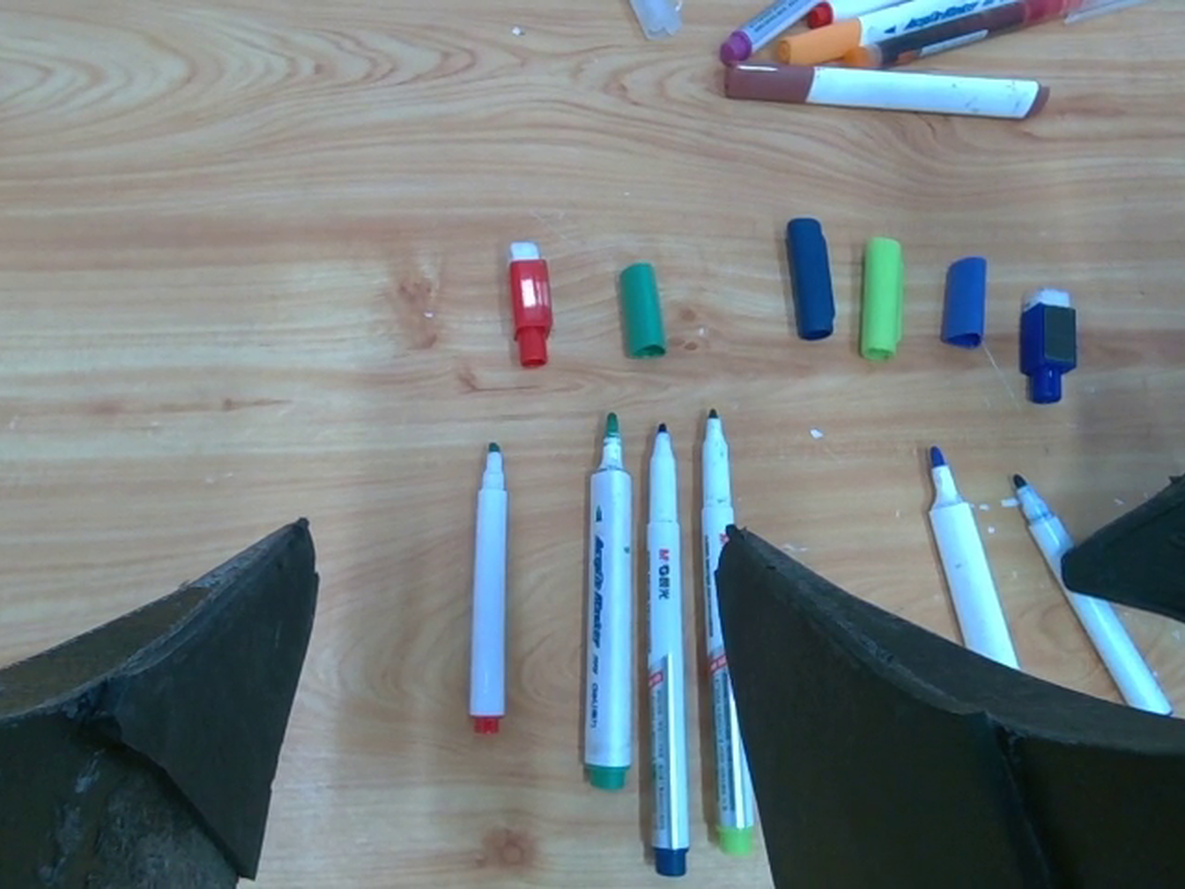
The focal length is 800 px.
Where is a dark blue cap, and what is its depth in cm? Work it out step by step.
Location: (808, 245)
Edge pixels: (804, 217), (818, 340)
Apparent size = √((818 - 804)² + (340 - 217)²) = 124 px
Physical size ≈ 4.4 cm
Distance from the camera = focal length × physical size / apparent size = 800 × 4.4 / 124 = 28.4 cm
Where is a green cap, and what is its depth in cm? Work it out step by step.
Location: (639, 282)
Edge pixels: (635, 266), (648, 357)
Apparent size = √((648 - 635)² + (357 - 266)²) = 92 px
Physical size ≈ 3.1 cm
Distance from the camera = focal length × physical size / apparent size = 800 × 3.1 / 92 = 27.0 cm
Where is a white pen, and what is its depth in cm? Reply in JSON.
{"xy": [1119, 643], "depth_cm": 24.9}
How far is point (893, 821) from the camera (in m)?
0.080
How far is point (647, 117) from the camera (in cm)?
29.3
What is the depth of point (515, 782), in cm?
23.2
